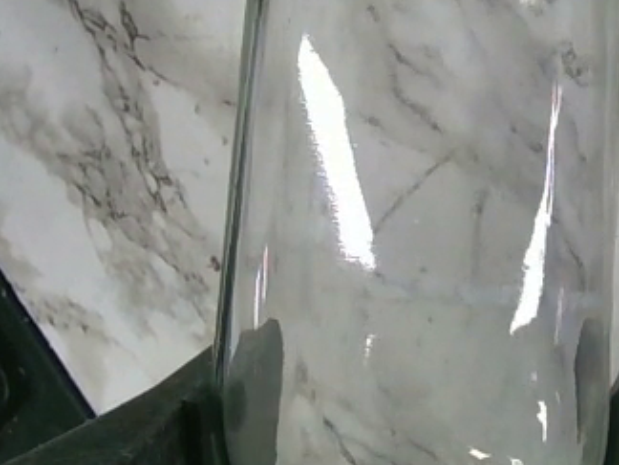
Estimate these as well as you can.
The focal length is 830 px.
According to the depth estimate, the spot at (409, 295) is 0.10 m from the camera.
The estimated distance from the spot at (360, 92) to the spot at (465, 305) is 0.03 m.
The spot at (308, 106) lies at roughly 0.11 m from the camera.
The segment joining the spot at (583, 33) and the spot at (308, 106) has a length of 0.04 m.
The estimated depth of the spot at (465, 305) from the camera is 0.10 m.
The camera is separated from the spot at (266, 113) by 0.11 m.
